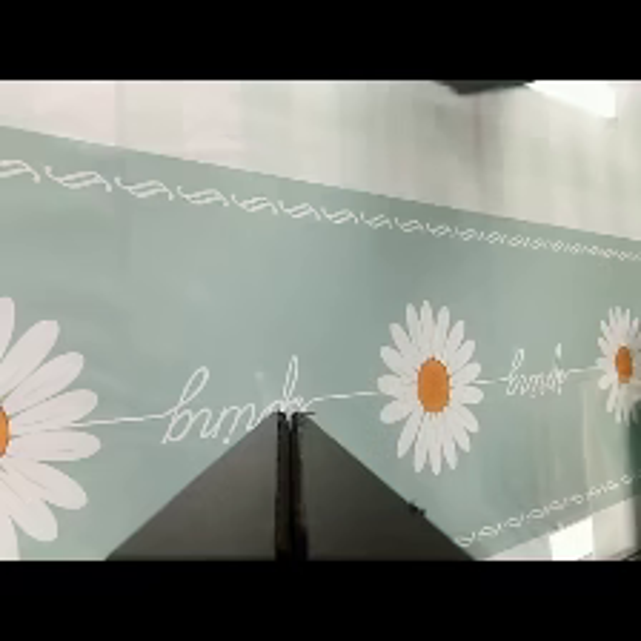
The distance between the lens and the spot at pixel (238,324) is 37.7cm.
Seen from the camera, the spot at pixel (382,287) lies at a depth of 45.6cm.
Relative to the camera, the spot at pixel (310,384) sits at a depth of 40.8cm.
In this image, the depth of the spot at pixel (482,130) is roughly 54.8cm.
